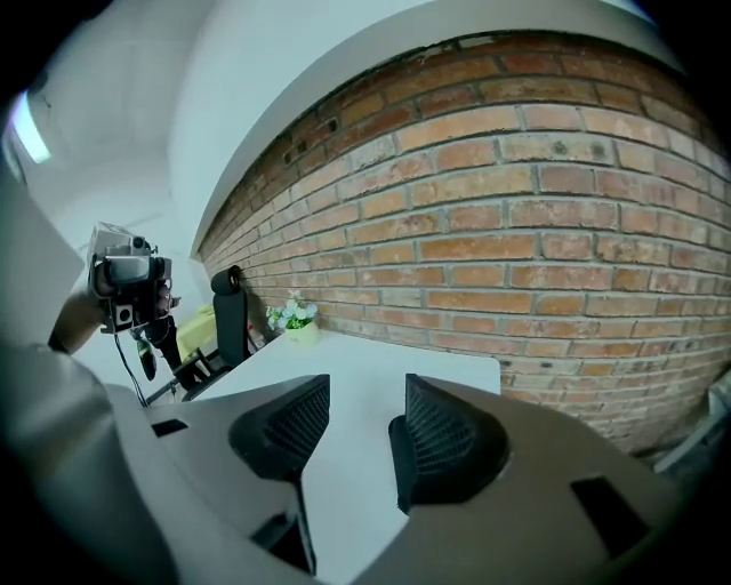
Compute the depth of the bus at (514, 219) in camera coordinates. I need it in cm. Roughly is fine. I don't see any bus in this image.
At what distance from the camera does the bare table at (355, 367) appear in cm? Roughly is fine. 47 cm
